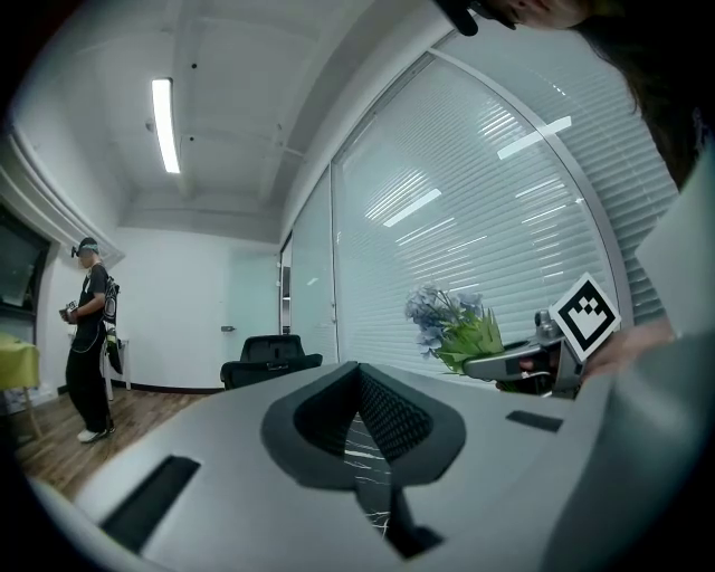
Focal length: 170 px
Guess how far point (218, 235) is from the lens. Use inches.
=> 89.0
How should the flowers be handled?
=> Grip them gently by the lower end so the petals and leaves aren't crushed.
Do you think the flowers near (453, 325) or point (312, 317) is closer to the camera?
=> flowers near (453, 325)
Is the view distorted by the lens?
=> Yes, it has a strong fisheye distortion with dark corners.
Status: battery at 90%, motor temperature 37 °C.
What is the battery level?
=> 90%
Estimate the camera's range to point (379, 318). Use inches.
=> 27.4
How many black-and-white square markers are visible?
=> There is one black-and-white square marker.
